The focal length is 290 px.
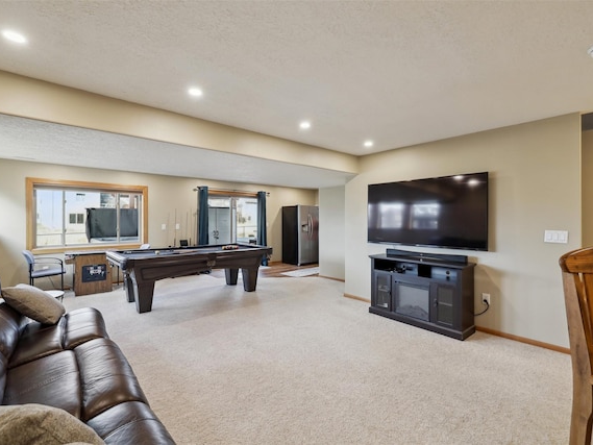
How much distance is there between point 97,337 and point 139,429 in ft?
4.06

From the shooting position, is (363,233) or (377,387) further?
(363,233)

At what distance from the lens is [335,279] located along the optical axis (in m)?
6.48

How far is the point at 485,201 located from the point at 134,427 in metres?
3.82

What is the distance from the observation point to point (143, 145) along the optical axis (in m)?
3.24

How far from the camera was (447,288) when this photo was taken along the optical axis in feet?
11.4

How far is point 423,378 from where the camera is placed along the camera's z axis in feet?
8.20

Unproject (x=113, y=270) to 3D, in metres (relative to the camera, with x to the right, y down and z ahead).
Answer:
(-3.73, 0.97, 5.79)

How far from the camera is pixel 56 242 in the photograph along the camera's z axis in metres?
5.42

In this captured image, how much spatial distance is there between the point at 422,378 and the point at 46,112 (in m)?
3.80

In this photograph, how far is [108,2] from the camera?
1457 millimetres

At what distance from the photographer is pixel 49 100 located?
7.54ft

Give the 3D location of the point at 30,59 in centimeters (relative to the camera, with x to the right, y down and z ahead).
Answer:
(-186, -114, 197)

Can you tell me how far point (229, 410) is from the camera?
2041 millimetres

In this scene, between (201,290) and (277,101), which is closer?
(277,101)

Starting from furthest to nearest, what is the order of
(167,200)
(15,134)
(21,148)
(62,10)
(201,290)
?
1. (167,200)
2. (201,290)
3. (21,148)
4. (15,134)
5. (62,10)

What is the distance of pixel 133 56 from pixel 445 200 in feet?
11.9

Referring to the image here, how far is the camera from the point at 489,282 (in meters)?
3.55

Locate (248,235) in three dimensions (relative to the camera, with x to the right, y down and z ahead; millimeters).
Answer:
(-1446, 372, 8673)

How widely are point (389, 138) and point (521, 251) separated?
2.00 meters

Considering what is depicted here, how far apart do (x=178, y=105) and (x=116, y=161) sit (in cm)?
236

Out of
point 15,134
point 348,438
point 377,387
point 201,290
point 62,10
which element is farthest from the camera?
point 201,290

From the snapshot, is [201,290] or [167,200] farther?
[167,200]
